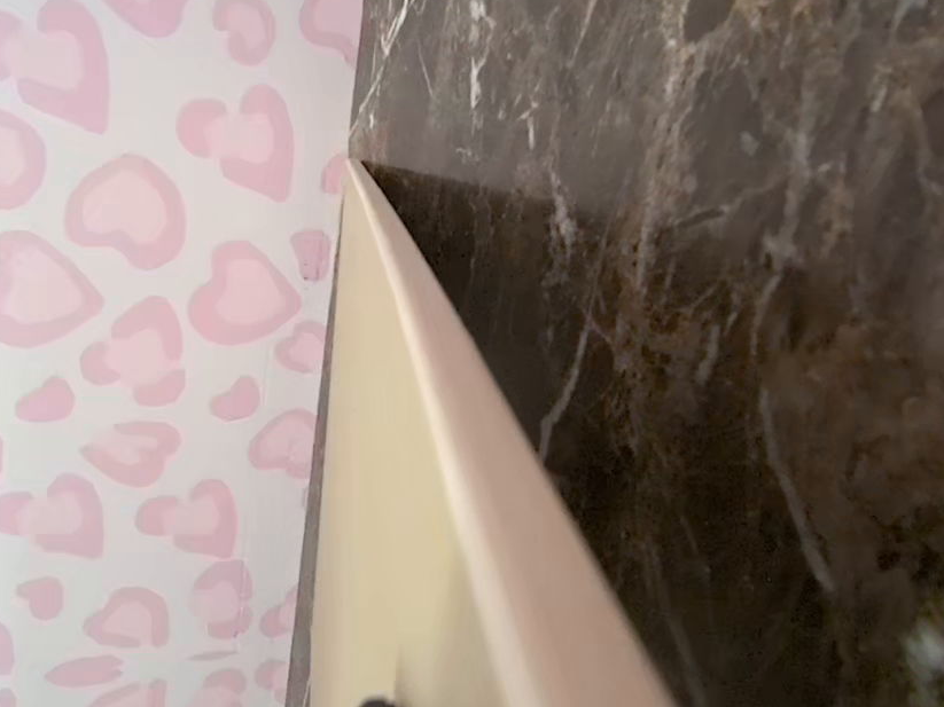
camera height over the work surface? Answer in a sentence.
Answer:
The camera is 0.133 m above the work surface.
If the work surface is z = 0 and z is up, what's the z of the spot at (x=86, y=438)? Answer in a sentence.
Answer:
The spot at (x=86, y=438) is 0.145 m above the work surface.
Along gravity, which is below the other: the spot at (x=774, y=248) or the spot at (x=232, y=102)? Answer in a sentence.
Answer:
The one that's lower is the spot at (x=774, y=248).
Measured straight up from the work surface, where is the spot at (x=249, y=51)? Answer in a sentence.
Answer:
Relative to the work surface, the height of the spot at (x=249, y=51) is 0.058 m.
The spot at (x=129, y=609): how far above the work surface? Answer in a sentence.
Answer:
Measured up from the work surface, the spot at (x=129, y=609) is at 0.111 m.
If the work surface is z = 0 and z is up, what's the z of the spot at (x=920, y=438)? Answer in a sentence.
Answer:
Relative to the work surface, the height of the spot at (x=920, y=438) is 0.000 m.
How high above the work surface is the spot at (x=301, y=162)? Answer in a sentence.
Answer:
The spot at (x=301, y=162) is 0.018 m above the work surface.
